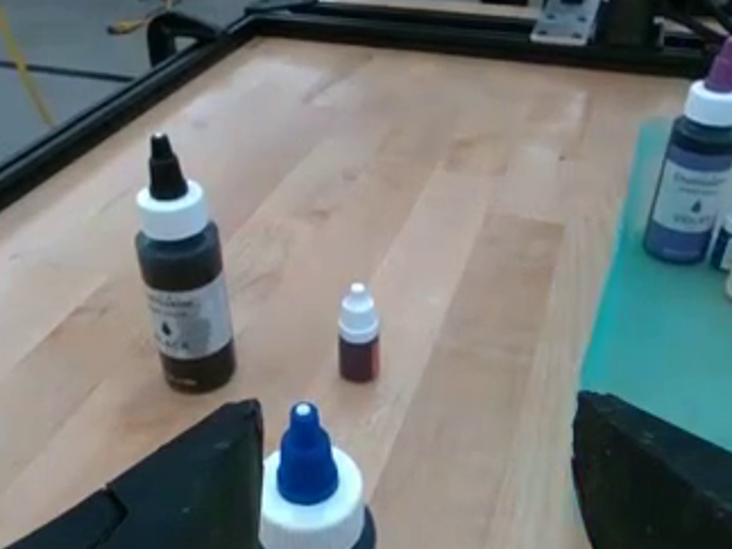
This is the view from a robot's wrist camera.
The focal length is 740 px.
camera range to the point at (41, 268)	17.1 inches
distance from the point at (683, 377) to the point at (533, 193)	7.5 inches
depth order the point at (114, 212) vs the point at (683, 377) - farther	The point at (114, 212)
